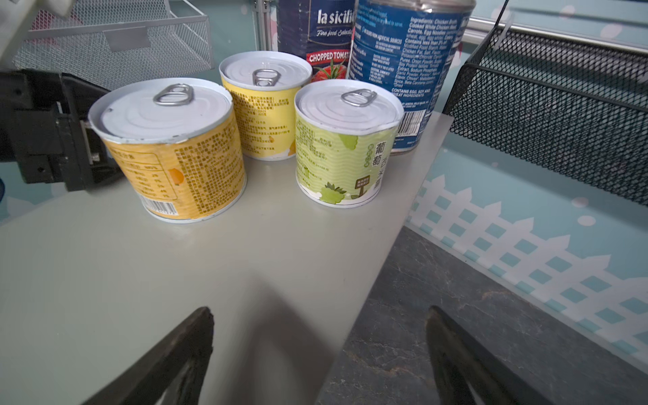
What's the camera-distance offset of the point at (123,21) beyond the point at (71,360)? 11.7 inches
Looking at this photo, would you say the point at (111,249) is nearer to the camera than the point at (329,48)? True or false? True
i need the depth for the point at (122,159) 4.8 inches
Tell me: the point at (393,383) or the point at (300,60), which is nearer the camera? The point at (300,60)
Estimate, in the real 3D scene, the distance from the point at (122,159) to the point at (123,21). 17.8 inches
